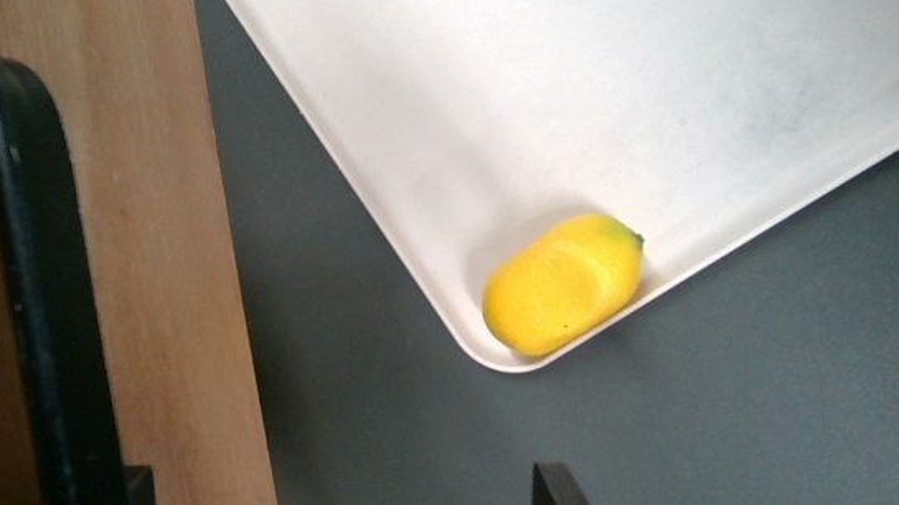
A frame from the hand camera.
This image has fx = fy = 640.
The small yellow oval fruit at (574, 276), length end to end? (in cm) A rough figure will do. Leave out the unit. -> 8
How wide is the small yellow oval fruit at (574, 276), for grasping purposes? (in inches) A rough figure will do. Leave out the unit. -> 2
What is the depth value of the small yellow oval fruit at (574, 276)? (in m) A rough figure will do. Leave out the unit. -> 0.29
